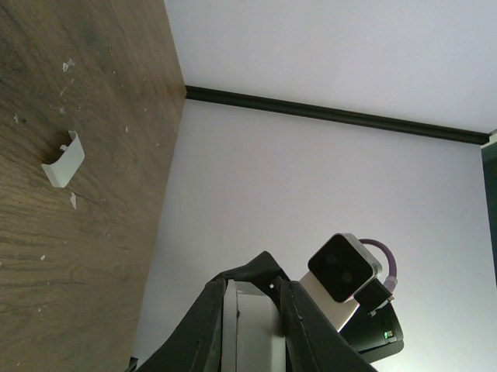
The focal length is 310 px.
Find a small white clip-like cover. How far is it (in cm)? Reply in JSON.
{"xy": [64, 160], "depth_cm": 30.5}
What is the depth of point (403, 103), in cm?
84.7
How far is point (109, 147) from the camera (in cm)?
43.1
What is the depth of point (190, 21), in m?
0.646
